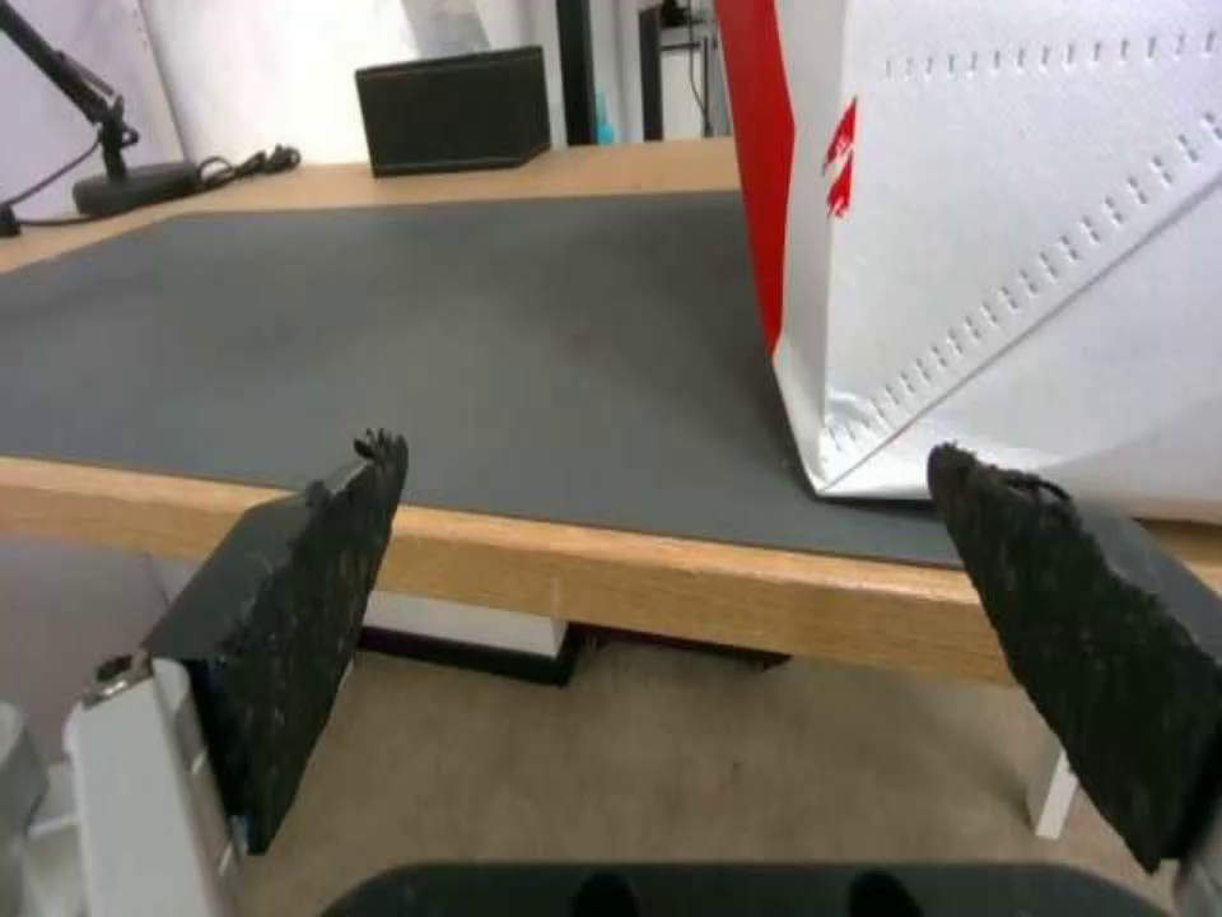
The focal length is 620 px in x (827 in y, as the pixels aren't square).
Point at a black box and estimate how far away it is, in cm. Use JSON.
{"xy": [453, 107], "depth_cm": 73.3}
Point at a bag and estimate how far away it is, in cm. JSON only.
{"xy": [1006, 243], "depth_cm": 18.0}
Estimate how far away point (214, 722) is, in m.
0.073
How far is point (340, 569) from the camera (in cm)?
9.8
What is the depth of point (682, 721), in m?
1.113
